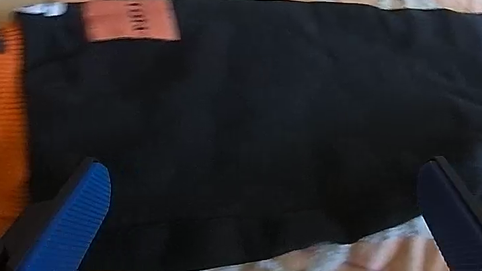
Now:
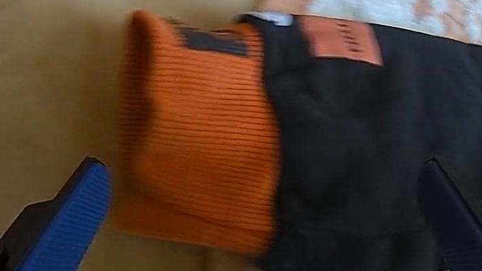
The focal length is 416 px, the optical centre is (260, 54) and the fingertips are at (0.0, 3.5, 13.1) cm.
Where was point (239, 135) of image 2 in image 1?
out of view
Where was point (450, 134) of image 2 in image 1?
[267, 105]
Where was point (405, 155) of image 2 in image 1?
[188, 133]
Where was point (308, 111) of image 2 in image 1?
[62, 98]
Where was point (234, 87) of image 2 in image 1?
out of view
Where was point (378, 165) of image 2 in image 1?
[150, 146]
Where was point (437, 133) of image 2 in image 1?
[246, 105]
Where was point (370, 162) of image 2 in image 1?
[139, 143]
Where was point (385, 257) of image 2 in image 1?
[166, 245]
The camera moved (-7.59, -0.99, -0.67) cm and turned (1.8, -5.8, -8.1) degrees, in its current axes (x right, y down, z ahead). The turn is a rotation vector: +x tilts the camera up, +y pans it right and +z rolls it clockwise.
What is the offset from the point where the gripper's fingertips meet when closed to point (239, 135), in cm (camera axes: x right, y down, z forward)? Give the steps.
Match in image 1: out of view, so can't triangulate
Depth by eye ~ 13.0 cm
Right of the camera = (x - centre x) * depth / focal length = (239 - 260) * 13.0 / 416 = -0.7 cm
Down from the camera = (y - centre y) * depth / focal length = (135 - 54) * 13.0 / 416 = 2.5 cm
From the fingertips = (right, down, depth) - fingertips = (-0.7, 2.5, 13.0) - (0.0, 3.5, 13.1) = (-0.7, -1.0, -0.1) cm
Is that point where the fingertips would close? yes
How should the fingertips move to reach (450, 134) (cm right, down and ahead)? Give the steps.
Match in image 1: (267, 105)
Lens distortion: too large to triangulate
Depth by eye ~ 18.5 cm
Right of the camera ~ 9.3 cm
Down from the camera ~ 3.9 cm
From the fingertips = (right, down, depth) - fingertips = (9.3, 3.9, 18.5) - (0.0, 3.5, 13.1) = (9.3, 0.4, 5.4) cm
Is that point where the fingertips would close? no
